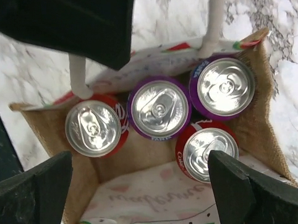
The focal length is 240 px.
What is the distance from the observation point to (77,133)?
23.1 centimetres

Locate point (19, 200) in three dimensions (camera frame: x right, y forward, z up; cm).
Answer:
(-4.6, 8.5, -3.1)

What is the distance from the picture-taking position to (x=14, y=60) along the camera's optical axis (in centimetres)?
34.5

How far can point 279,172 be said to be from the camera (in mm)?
207

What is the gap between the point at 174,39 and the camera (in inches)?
13.40

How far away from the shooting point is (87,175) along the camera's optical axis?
0.931ft

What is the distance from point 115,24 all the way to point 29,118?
0.114 meters

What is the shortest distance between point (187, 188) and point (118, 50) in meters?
0.193

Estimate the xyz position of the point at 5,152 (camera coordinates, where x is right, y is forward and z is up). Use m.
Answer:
(-0.210, 0.351, -0.059)

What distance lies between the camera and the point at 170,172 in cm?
31.8

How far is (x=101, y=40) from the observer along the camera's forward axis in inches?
5.21

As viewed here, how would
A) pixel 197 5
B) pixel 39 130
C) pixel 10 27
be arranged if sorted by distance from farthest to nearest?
1. pixel 197 5
2. pixel 39 130
3. pixel 10 27

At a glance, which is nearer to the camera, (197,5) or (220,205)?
(220,205)

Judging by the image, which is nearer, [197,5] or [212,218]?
[212,218]

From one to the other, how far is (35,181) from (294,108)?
0.355m

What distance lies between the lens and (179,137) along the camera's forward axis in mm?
241

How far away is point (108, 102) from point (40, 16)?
0.131 m
